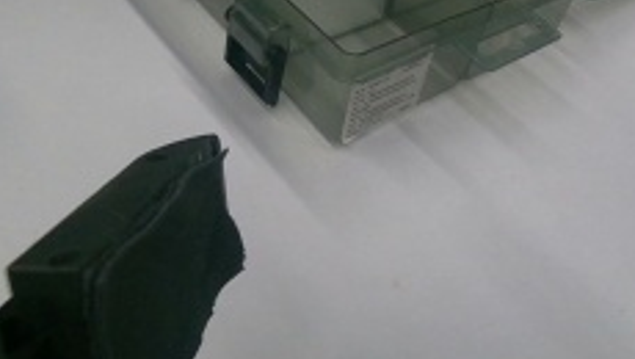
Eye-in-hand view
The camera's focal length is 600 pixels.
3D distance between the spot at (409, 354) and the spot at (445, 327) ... 1.4cm
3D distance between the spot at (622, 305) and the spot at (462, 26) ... 10.4cm
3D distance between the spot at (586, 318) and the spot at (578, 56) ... 13.0cm
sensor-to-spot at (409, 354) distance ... 16.6cm
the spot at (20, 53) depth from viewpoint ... 21.9cm
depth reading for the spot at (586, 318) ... 17.6cm
